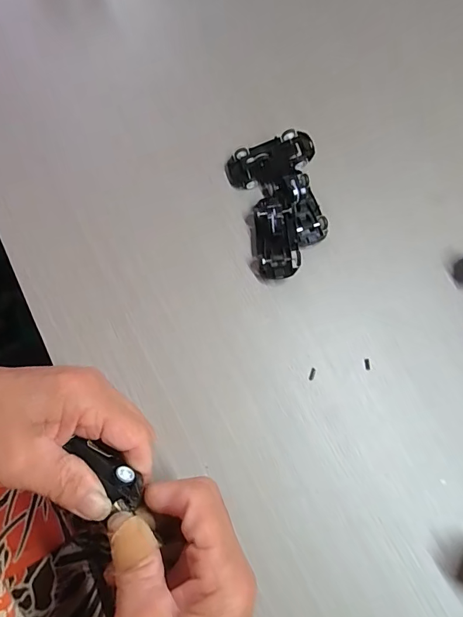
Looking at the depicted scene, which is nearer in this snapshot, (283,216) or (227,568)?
(227,568)

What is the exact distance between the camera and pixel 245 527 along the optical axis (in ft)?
0.786

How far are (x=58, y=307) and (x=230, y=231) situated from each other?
0.449 feet

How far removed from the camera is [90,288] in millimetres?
279

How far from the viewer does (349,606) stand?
23.7 centimetres

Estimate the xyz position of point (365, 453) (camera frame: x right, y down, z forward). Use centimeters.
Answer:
(8.8, 9.7, 26.9)

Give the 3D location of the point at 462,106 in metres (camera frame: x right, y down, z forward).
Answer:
(0.507, -0.445, 0.976)

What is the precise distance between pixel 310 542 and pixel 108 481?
0.134m

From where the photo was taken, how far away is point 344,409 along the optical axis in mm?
276

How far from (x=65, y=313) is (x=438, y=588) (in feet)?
0.976

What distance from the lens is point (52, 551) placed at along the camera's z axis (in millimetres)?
246

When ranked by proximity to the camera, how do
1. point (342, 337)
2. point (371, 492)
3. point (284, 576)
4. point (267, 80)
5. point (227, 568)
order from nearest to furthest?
point (227, 568)
point (284, 576)
point (371, 492)
point (342, 337)
point (267, 80)

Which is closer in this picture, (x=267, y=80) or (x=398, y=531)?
(x=398, y=531)

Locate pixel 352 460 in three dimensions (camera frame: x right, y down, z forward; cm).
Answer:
(7.9, 10.1, 26.6)

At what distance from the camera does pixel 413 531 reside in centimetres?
25.7

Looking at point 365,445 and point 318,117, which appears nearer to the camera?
point 365,445

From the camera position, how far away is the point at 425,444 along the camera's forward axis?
0.277 m

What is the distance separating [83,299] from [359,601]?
26.2 cm

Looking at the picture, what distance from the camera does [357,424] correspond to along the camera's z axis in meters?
0.274

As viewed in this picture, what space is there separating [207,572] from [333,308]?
7.69 inches

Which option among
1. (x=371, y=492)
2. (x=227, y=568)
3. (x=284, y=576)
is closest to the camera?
(x=227, y=568)

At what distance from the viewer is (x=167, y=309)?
28.1 cm

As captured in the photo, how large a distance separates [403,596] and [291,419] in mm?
123
